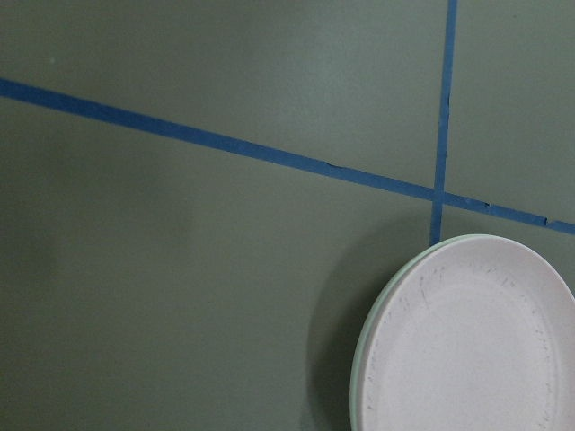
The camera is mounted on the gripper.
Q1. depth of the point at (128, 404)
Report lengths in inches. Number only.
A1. 9.6

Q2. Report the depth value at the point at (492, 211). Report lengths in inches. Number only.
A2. 14.0

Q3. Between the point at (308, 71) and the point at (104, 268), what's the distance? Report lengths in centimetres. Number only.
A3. 19.0

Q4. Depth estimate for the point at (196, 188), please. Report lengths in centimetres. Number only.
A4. 26.5

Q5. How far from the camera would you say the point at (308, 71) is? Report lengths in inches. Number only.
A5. 11.8

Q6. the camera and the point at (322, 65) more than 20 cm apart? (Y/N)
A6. Y.

